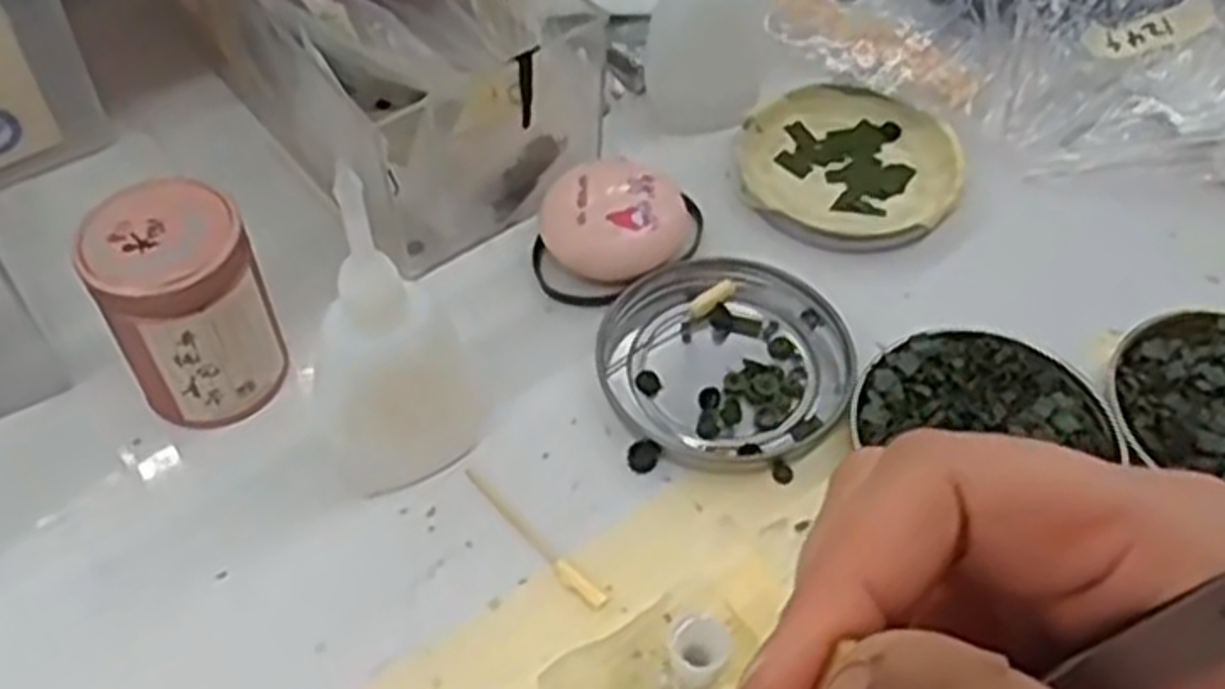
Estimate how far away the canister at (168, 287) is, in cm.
33.4
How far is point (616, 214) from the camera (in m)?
0.37
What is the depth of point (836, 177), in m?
0.41
